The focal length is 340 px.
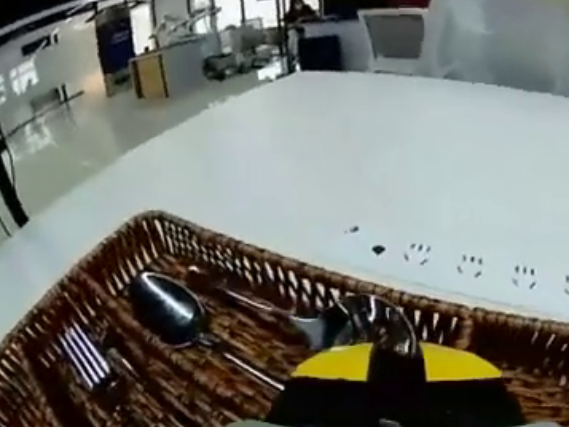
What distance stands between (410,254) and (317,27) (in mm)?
3797

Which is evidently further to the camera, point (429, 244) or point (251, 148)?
point (251, 148)

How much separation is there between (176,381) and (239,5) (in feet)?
19.129

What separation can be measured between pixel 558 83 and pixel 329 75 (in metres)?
0.599

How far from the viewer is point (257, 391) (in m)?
0.175

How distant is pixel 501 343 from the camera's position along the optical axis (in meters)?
0.134

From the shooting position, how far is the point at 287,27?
3587 mm

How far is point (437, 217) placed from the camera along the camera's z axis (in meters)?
0.275

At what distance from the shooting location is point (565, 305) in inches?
6.46

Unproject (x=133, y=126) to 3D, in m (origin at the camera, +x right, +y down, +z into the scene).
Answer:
(-1.841, -0.940, 3.596)

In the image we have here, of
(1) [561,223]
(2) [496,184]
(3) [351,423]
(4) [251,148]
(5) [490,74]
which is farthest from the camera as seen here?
(5) [490,74]

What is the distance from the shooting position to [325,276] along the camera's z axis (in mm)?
178

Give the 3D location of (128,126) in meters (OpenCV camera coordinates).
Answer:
(-1.944, -0.960, 3.662)

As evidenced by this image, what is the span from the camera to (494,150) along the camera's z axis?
0.361 metres

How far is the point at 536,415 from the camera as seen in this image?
0.374 ft

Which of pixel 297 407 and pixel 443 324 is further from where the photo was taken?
pixel 443 324

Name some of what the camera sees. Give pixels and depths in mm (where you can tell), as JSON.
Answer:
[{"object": "basket", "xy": [547, 357], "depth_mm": 122}, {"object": "fork", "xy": [88, 357]}]

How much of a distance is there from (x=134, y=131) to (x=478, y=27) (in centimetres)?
351.5
